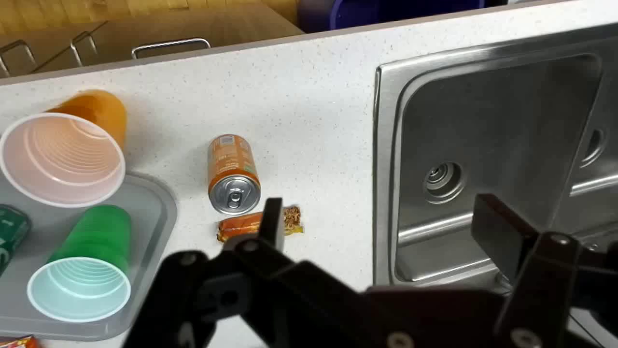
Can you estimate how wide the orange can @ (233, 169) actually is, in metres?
0.053 m
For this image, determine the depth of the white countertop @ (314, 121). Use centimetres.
47.7 cm
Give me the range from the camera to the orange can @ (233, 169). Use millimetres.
375 mm
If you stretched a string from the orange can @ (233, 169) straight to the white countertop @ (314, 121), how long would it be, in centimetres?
14.9 cm
